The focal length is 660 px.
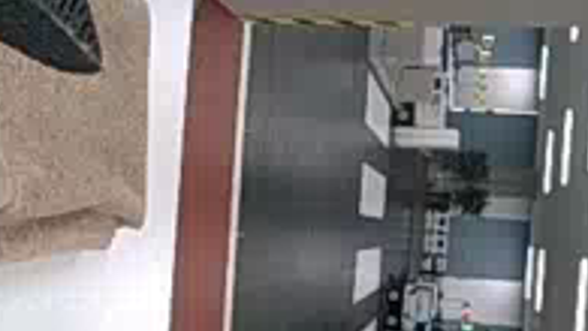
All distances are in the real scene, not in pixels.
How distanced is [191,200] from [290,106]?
152.0 centimetres

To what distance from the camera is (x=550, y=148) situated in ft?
33.989

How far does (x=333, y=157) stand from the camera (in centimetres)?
543.9

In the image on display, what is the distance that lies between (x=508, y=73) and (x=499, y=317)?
4.248 m

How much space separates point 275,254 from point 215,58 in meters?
1.442

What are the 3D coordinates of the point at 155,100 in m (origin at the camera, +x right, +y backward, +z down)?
(-0.122, -0.613, -0.057)

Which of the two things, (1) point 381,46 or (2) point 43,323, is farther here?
(1) point 381,46

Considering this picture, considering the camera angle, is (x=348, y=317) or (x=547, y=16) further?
(x=348, y=317)

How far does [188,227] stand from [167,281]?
2.217 metres

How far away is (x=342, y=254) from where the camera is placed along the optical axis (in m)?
5.983

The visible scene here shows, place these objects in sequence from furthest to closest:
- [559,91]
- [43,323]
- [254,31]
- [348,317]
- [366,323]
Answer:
1. [559,91]
2. [366,323]
3. [348,317]
4. [254,31]
5. [43,323]

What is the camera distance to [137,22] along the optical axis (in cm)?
49.8

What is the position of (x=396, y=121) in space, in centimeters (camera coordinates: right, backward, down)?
(145.4, -920.6, -60.3)

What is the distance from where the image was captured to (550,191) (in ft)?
33.770

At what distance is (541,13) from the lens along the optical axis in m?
2.599

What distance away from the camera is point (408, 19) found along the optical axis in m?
2.833

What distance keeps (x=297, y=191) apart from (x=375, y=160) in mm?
3325

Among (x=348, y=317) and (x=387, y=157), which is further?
(x=387, y=157)

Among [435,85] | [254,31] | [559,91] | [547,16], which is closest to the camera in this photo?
[547,16]

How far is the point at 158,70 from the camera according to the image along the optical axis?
62.0 cm

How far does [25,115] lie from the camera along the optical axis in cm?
40.7

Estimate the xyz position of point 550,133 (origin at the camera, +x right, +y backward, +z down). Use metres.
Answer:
(4.176, -10.388, -0.523)

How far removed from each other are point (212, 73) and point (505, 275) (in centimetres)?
919.5
